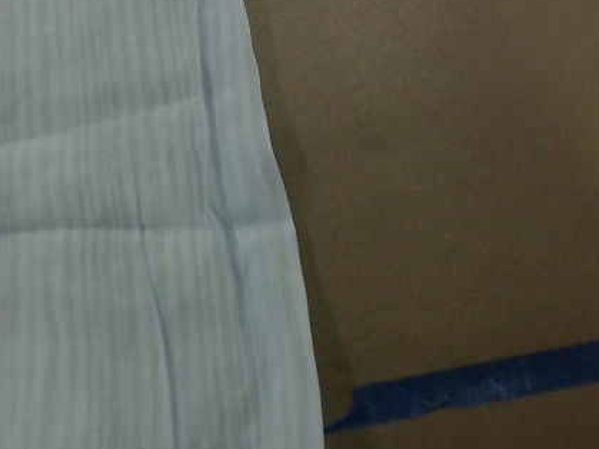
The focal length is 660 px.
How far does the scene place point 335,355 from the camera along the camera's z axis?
0.178 m

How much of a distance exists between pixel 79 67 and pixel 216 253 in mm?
81

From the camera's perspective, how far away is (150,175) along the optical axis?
19.7cm

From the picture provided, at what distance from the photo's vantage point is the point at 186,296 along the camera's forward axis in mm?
184

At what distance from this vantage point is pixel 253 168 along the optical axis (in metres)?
0.196

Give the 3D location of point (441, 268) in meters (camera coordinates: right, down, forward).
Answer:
(0.038, 0.012, 0.184)

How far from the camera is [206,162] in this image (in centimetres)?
19.7

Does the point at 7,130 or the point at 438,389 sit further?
the point at 7,130

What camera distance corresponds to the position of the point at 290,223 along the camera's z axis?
0.190 meters

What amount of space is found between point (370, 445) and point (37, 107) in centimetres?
14.2

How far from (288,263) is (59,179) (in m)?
0.075

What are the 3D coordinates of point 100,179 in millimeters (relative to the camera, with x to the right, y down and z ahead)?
(-60, -14, 197)

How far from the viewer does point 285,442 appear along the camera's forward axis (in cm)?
16.9

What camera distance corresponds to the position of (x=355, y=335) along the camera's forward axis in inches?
7.05

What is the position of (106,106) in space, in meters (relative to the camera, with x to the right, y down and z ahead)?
(-0.062, -0.038, 0.206)

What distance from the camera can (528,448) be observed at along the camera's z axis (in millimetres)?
168

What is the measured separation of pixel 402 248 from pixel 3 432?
0.118m

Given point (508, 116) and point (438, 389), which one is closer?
point (438, 389)

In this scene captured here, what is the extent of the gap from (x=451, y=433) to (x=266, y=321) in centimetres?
5.4
